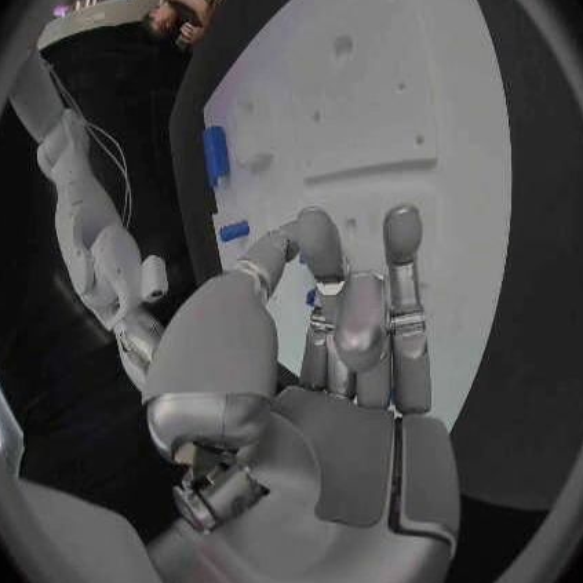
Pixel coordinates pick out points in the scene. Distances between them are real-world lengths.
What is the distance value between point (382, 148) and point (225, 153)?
22.2cm

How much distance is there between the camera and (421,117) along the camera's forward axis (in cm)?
7.8

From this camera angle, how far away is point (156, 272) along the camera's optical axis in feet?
0.670

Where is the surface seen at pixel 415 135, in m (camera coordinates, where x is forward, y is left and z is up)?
(0.084, -0.076, 0.076)

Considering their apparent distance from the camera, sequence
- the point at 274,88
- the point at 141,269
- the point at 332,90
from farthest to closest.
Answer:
1. the point at 141,269
2. the point at 274,88
3. the point at 332,90

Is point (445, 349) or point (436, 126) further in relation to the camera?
point (445, 349)

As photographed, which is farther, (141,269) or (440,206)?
(141,269)

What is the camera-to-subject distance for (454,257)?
9.4 centimetres

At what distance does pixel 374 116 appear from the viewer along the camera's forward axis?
9.7cm

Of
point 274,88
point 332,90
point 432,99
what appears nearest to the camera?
point 432,99

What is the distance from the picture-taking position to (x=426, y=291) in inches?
4.56

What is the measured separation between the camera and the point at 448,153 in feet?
0.253

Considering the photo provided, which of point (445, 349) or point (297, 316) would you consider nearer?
point (445, 349)

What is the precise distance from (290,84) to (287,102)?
1.5cm

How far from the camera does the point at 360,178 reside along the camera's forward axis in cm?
12.6

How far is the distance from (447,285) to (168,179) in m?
1.039

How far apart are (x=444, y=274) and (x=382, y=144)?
8.2 cm

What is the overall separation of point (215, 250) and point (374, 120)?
0.359m

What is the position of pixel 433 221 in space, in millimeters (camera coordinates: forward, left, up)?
(97, -91, 35)

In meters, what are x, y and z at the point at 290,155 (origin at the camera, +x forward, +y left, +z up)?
(0.164, 0.002, 0.106)

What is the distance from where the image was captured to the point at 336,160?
129 mm

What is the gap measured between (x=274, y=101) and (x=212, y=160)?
119 mm

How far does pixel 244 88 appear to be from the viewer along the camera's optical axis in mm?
176
